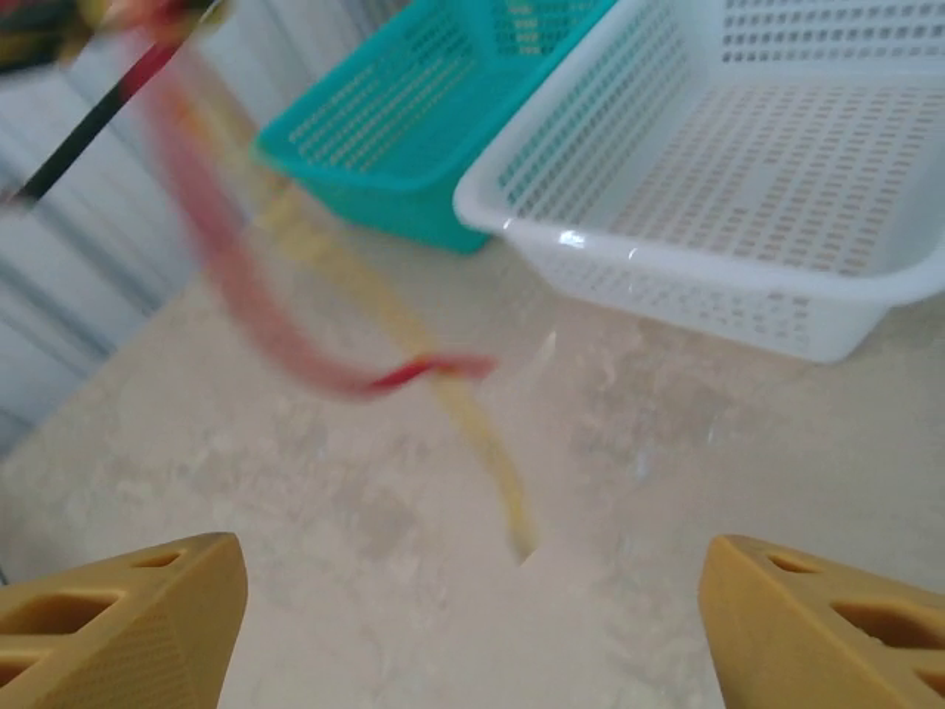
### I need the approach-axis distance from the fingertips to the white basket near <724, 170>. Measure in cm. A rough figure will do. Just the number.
39

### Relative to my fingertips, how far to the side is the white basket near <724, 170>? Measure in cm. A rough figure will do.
19 right

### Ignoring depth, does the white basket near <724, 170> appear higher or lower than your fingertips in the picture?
higher

